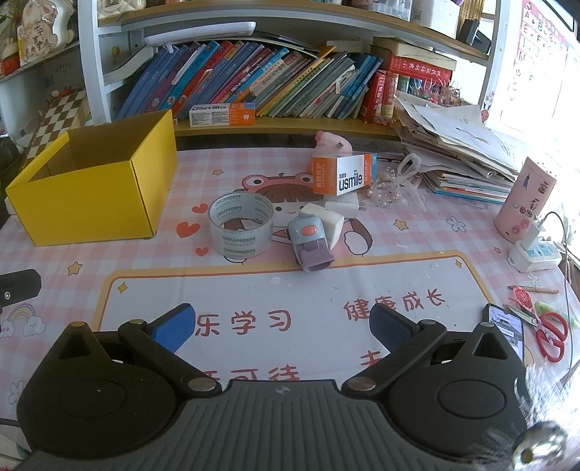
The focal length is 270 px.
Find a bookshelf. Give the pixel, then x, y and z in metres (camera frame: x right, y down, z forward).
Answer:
[272, 86], at (-0.019, -0.362, 0.563)

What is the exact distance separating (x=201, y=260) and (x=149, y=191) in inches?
4.70

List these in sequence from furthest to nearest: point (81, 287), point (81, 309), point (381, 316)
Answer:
1. point (81, 287)
2. point (81, 309)
3. point (381, 316)

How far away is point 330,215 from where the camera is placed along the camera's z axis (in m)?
0.34

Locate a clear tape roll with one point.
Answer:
[240, 225]

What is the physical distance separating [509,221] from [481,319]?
25.3cm

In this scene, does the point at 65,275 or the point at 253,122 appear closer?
the point at 65,275

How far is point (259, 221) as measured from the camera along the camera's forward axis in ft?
1.25

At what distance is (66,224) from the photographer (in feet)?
0.99

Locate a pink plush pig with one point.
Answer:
(332,141)

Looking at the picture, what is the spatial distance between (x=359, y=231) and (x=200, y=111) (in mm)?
421

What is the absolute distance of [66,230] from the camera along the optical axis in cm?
30.7

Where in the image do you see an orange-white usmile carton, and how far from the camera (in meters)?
(344, 174), 0.368 meters

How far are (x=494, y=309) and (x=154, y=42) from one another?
70.8cm

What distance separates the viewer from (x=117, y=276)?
29.5 centimetres

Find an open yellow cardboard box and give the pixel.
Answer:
(90, 202)

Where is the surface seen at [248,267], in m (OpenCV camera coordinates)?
(-0.038, 0.032, 0.323)

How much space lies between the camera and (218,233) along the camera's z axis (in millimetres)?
310

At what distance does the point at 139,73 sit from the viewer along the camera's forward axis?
49.7 centimetres

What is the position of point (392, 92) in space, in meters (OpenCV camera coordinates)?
(0.297, -0.394, 0.594)

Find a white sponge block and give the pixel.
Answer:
[326, 221]

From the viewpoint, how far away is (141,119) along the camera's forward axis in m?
0.41

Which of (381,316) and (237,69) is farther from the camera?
(237,69)
